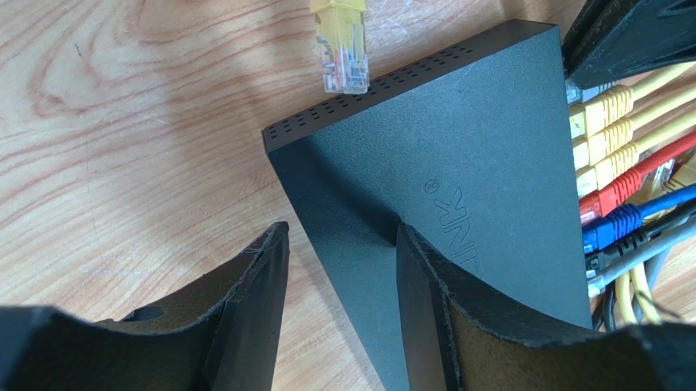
measured depth of the yellow connector located at <336, 1> (centimeters): 11.2
